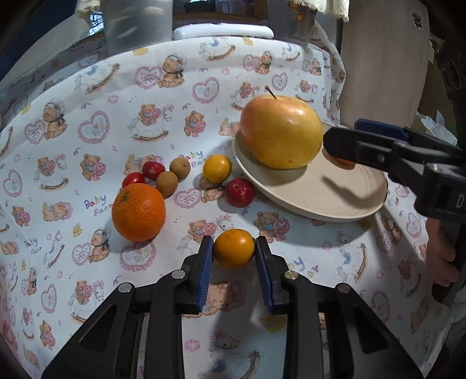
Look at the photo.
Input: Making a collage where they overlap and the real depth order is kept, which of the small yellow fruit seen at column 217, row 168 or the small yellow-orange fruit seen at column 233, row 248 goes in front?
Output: the small yellow-orange fruit
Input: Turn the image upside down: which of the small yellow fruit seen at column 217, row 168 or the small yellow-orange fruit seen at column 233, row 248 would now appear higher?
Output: the small yellow-orange fruit
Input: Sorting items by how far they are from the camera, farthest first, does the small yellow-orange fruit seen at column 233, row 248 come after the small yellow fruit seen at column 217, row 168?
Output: yes
